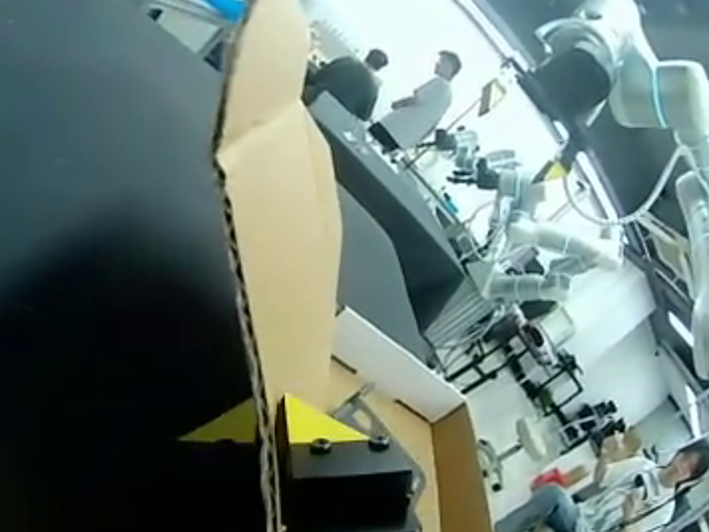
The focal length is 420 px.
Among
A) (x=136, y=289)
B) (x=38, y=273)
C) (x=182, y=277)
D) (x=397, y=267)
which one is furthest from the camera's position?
(x=397, y=267)

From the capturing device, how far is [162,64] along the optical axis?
462 mm

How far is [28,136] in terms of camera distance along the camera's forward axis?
0.191 metres

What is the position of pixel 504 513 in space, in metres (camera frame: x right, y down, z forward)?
(1.070, 1.603, 2.311)

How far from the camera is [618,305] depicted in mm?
5124

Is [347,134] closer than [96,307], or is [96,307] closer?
[96,307]

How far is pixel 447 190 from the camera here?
14.150 feet

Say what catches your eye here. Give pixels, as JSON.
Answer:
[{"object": "lid", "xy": [285, 212]}]

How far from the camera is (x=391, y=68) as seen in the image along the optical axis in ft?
14.135

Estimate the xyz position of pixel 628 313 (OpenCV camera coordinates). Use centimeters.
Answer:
(396.6, 68.8, 505.5)

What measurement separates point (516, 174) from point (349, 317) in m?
1.325

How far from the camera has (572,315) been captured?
539.5 centimetres

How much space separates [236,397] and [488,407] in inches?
145.99

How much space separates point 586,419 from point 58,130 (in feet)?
20.766

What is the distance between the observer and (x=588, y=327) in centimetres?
528.9

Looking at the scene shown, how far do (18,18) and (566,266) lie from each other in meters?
1.898

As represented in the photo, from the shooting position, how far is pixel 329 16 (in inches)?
159.15

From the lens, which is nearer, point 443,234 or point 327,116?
point 327,116
